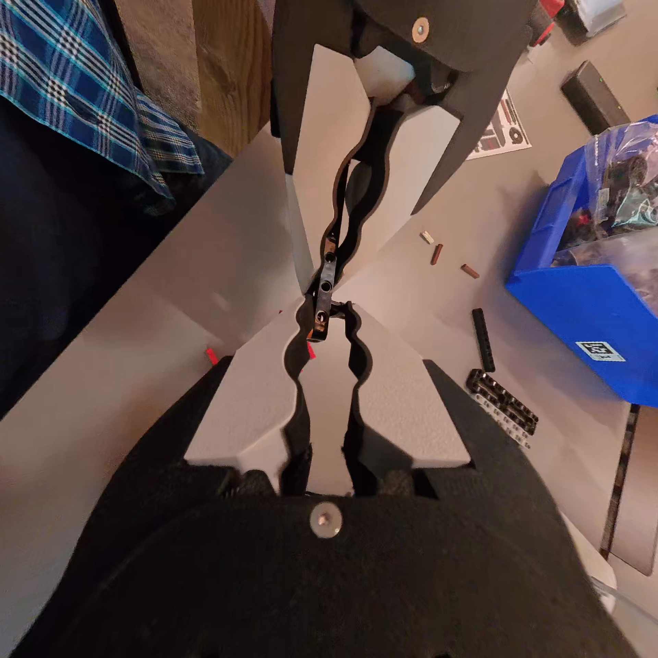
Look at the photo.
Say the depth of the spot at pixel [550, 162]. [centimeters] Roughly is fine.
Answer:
39 cm
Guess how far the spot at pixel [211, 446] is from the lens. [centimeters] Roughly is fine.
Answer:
7 cm
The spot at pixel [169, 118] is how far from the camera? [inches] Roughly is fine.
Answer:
12 in
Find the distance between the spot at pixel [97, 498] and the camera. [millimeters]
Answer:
180 mm
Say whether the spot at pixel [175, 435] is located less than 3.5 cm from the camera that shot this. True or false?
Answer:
False
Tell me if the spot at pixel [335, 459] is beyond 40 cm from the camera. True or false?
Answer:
False
